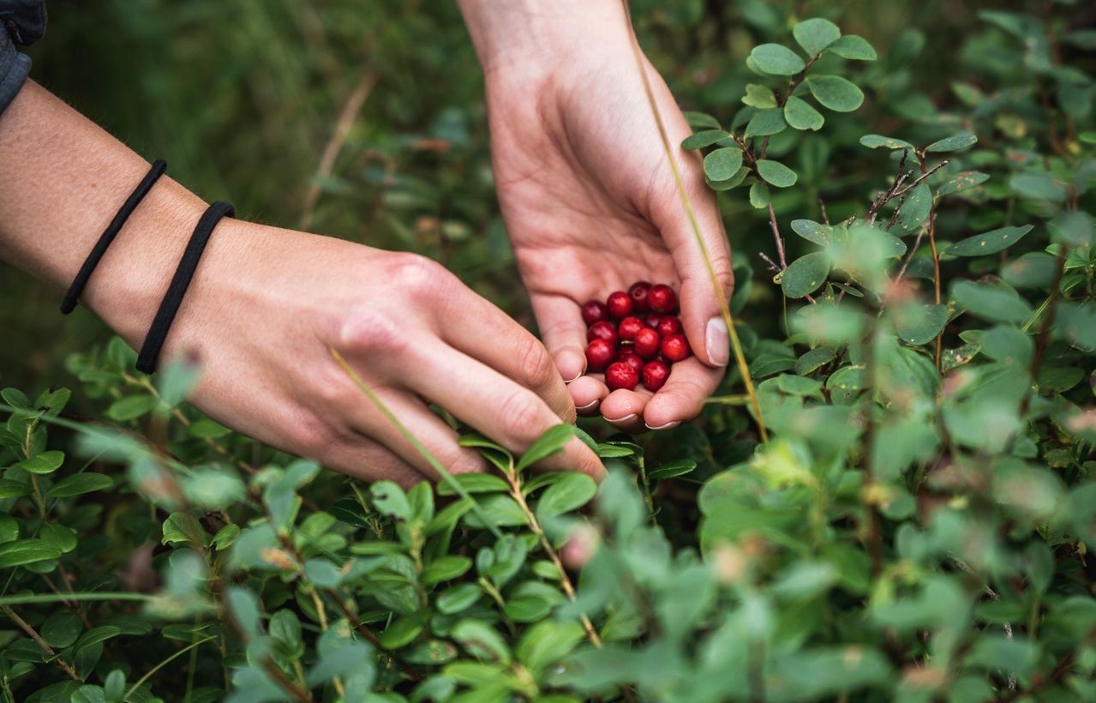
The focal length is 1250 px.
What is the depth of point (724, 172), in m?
0.41
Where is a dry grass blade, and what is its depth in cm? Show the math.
Pixel: (416, 442)
Edges: (328, 350), (501, 537)
Size in pixels = √((501 - 328)² + (537 - 350)²) = 255 px
Actual size ≈ 6.8 cm
Depth = focal length · actual size / size in pixels = 1250 · 6.8 / 255 = 33.3 cm
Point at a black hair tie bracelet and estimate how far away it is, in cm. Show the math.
Pixel: (179, 287)
Edges: (141, 371), (218, 202)
Size in pixels = √((218 - 141)² + (371 - 202)²) = 186 px
Actual size ≈ 5.6 cm
Depth = focal length · actual size / size in pixels = 1250 · 5.6 / 186 = 37.6 cm
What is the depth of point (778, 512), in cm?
28.3
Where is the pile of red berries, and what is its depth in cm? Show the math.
Pixel: (635, 336)
Edges: (608, 386), (662, 284)
Size in pixels = √((662 - 608)² + (386 - 284)²) = 115 px
Actual size ≈ 4.2 cm
Depth = focal length · actual size / size in pixels = 1250 · 4.2 / 115 = 45.7 cm
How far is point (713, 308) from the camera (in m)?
0.43
